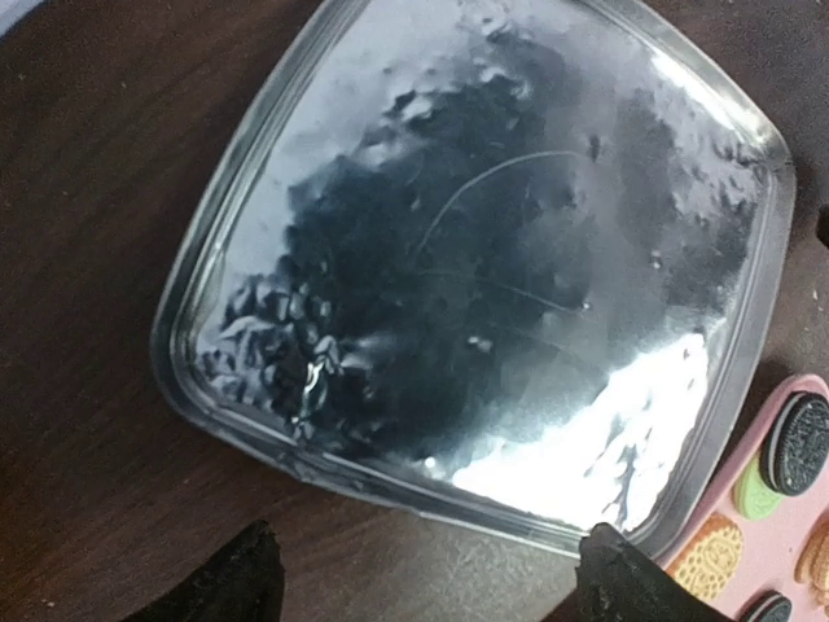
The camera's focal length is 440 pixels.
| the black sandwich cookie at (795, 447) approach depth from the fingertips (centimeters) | 3 |
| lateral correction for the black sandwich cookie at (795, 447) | right |
